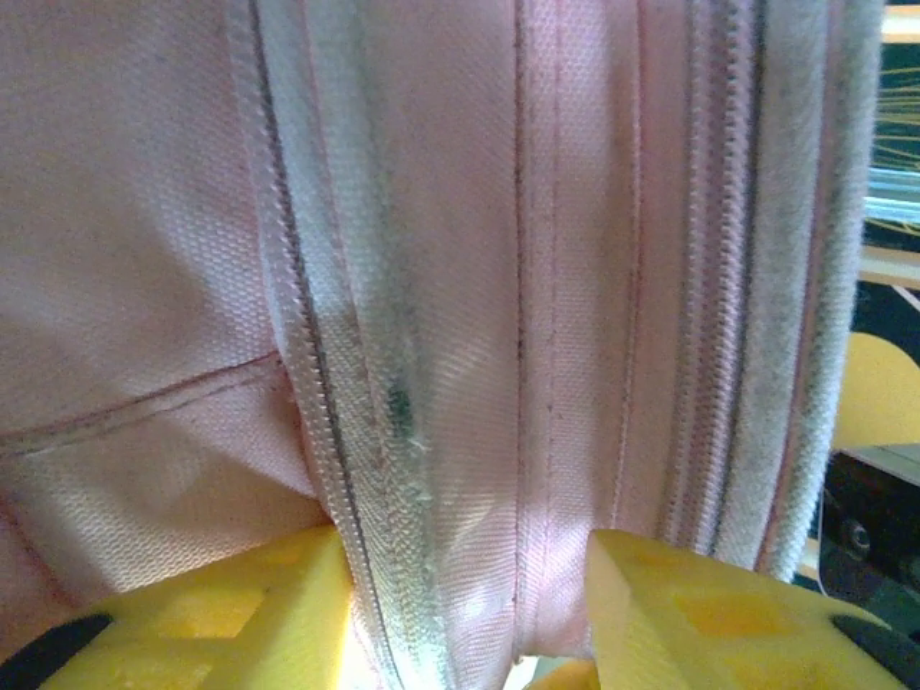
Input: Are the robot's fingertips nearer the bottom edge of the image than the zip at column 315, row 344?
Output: yes
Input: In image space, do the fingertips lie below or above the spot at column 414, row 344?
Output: below
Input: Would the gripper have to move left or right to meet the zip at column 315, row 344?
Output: left
